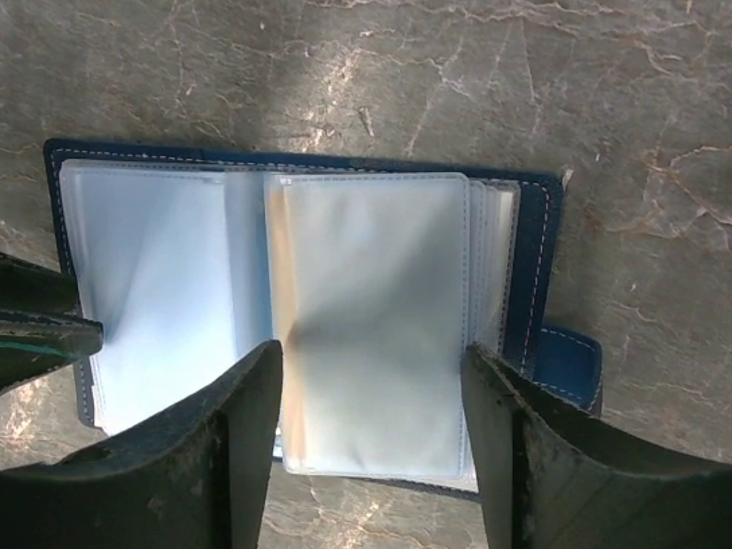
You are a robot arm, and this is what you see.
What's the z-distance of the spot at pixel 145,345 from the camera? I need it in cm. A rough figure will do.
Around 17 cm.
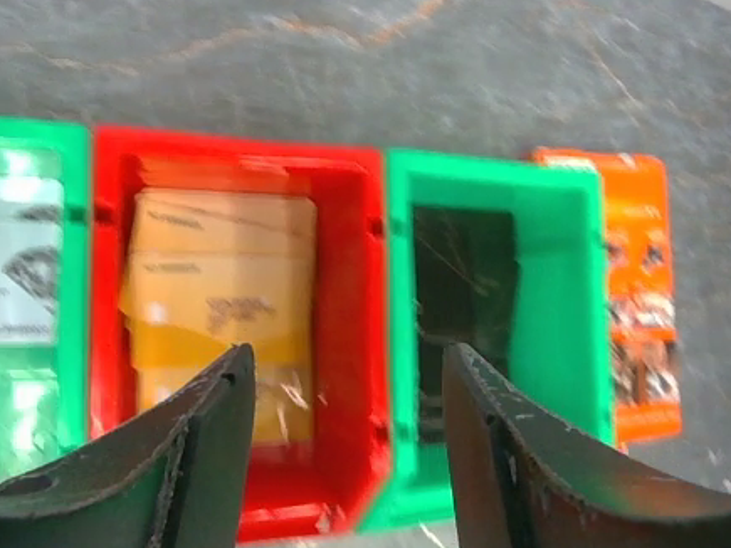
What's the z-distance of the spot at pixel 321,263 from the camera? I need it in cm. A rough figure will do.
Around 34 cm.
